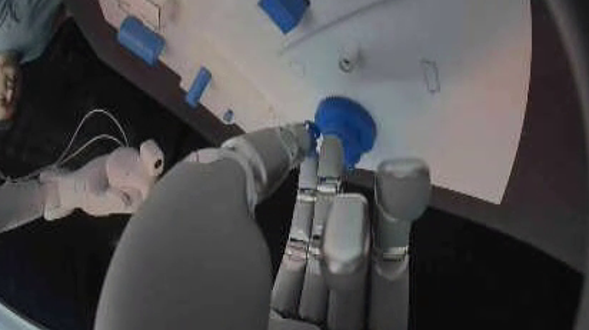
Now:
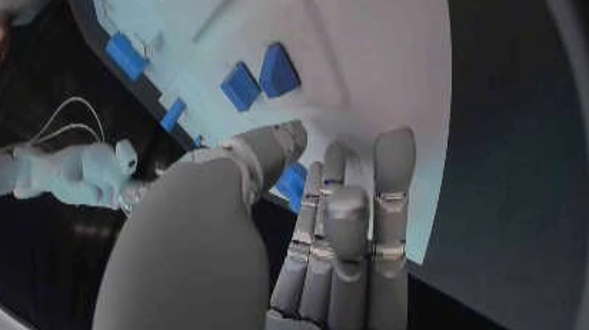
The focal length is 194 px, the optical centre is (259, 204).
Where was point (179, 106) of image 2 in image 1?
[202, 78]
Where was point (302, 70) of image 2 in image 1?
out of view
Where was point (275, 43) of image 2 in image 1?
out of view
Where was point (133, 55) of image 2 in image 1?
[146, 34]
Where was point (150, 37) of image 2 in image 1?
out of view
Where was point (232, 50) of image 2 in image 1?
out of view
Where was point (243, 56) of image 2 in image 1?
out of view
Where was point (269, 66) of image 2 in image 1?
out of view
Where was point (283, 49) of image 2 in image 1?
out of view
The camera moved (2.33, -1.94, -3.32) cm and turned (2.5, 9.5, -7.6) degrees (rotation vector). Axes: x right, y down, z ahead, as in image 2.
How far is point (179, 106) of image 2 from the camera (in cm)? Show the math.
In image 1: (202, 78)
Lens distortion: too large to triangulate
Depth by eye ≈ 22.7 cm
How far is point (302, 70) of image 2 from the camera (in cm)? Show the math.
In image 1: out of view, so can't triangulate
Depth by eye ≈ 8.9 cm
